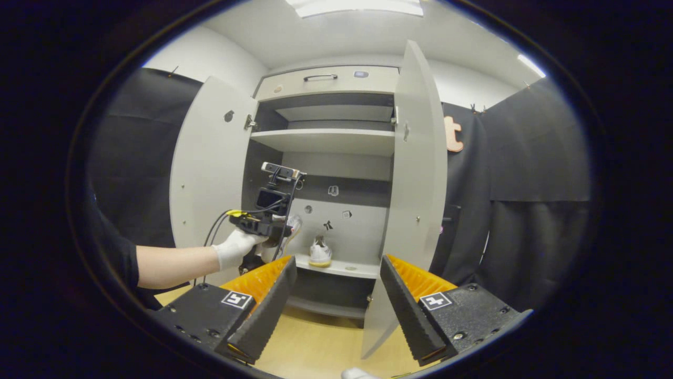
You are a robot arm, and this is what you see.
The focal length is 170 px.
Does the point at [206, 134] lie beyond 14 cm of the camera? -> Yes
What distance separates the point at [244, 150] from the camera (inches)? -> 18.9 in
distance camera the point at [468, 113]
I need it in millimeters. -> 816 mm
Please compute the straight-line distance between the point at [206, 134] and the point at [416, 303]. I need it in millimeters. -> 518 mm
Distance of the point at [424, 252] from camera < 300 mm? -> Yes
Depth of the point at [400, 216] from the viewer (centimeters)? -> 29.9 cm
